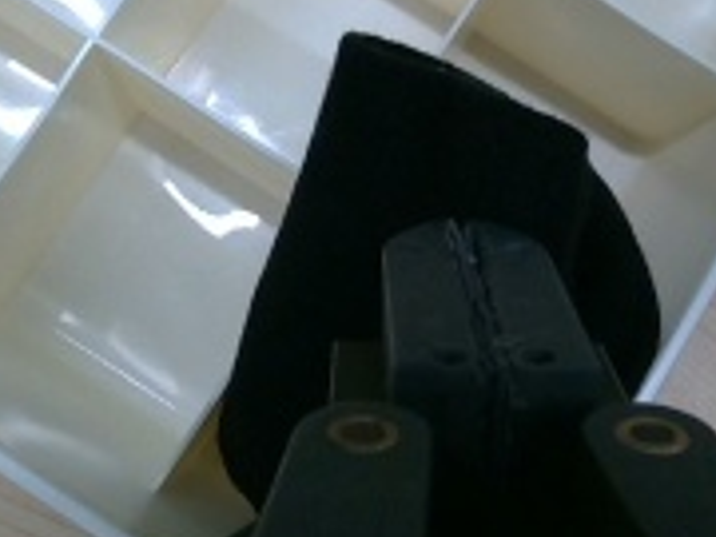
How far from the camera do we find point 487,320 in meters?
0.088

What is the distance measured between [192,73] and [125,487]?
10.3 centimetres

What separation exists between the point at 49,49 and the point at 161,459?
102 mm

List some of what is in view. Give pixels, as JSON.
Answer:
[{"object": "black fabric", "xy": [399, 137]}]

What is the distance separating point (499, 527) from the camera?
7.9 centimetres

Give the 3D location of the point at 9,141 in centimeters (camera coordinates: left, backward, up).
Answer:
(8.5, -21.4, 3.1)

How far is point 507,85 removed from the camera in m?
0.219

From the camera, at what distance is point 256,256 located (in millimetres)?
213

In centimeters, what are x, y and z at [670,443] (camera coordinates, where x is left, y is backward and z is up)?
(-2.6, -7.0, -1.4)

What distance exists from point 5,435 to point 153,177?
88mm

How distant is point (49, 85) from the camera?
0.707ft

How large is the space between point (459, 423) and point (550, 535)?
13 millimetres

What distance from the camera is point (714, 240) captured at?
0.476 ft

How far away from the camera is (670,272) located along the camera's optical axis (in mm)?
158

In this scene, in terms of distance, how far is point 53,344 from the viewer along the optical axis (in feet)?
0.684
